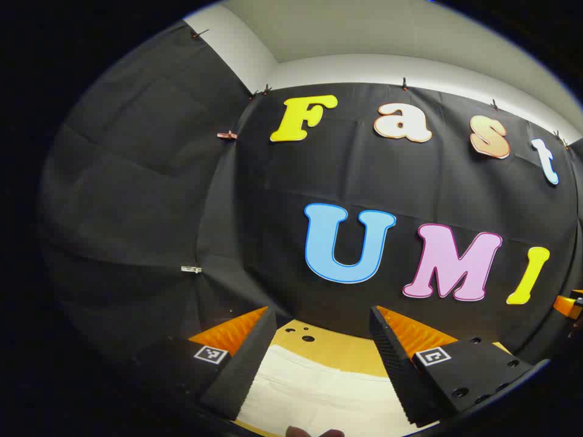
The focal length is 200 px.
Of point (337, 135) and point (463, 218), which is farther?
point (337, 135)

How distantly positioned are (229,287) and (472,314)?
1.096 metres

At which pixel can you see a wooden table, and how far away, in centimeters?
(332, 347), 61.2 centimeters

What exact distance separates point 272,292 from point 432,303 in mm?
698

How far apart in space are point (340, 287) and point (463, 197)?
61.6 centimetres

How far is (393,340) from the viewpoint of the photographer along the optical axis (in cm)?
7.8

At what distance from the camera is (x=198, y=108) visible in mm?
859

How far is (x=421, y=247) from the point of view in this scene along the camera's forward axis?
1.822 ft

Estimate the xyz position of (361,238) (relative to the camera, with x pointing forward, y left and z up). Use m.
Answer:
(0.665, -0.252, -0.084)

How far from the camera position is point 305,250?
0.766 m

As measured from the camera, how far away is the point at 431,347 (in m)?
0.058

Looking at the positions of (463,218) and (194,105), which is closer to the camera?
(463,218)

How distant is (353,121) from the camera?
2.426ft

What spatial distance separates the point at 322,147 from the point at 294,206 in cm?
31.5

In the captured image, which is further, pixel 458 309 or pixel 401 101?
pixel 401 101

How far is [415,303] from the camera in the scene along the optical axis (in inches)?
21.10

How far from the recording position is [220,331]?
101mm

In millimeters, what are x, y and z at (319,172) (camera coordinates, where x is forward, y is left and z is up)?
(779, -110, 217)
